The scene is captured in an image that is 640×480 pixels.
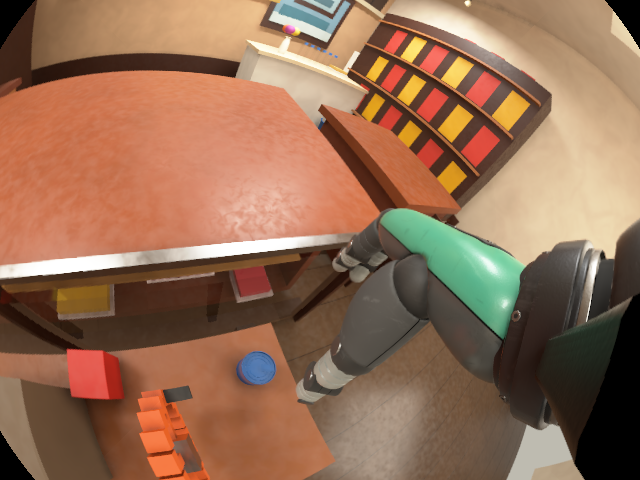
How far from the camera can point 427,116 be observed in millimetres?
2371

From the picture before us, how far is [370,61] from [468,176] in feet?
8.469

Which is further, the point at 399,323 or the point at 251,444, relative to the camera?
the point at 251,444

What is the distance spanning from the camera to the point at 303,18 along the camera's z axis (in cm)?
259.9

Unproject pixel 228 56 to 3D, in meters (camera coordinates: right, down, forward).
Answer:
(-1.646, -3.302, 2.851)

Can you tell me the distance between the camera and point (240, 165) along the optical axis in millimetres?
686

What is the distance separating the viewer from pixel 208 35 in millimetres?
2330

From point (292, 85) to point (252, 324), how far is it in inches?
123.70

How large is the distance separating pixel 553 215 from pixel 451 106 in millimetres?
1831

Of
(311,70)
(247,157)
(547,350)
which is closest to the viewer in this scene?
(547,350)

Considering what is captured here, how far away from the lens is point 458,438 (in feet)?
4.099

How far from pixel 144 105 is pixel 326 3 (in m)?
4.101

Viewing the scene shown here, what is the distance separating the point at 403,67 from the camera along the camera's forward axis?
246.2 centimetres

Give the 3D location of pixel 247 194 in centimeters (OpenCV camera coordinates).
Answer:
(-21.1, -13.2, 62.2)

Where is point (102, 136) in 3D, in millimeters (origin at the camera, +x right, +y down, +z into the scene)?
(-763, -363, 460)

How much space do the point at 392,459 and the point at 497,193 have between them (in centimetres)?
305.8

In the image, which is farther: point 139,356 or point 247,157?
point 247,157

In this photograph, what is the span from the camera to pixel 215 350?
1.374 ft

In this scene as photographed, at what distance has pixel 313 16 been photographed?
2.609 meters

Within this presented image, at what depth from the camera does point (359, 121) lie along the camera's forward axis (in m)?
1.796

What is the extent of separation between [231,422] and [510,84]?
10.738 feet

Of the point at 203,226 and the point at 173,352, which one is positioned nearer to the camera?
the point at 173,352

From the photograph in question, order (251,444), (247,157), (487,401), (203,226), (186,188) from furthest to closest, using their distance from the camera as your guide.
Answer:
1. (487,401)
2. (247,157)
3. (186,188)
4. (203,226)
5. (251,444)
